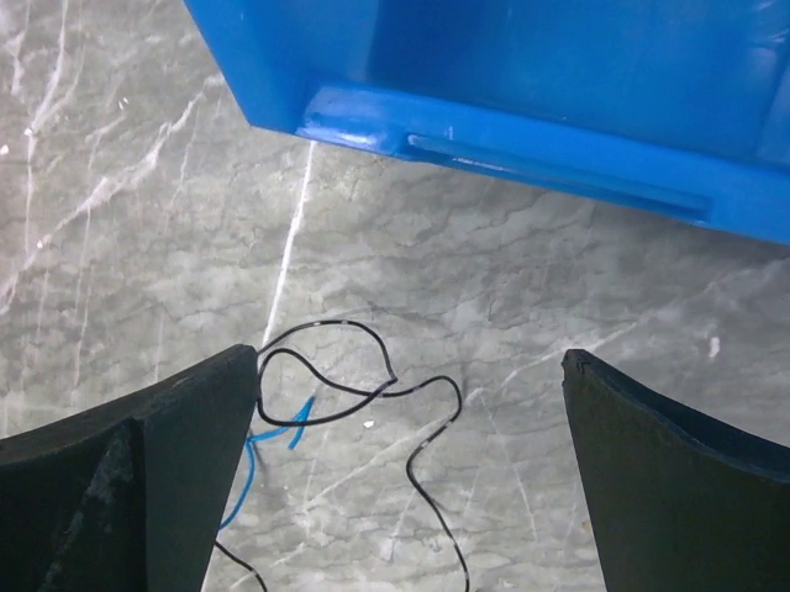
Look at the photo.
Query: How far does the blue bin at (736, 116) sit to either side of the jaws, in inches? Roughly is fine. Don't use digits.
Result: Four inches right.
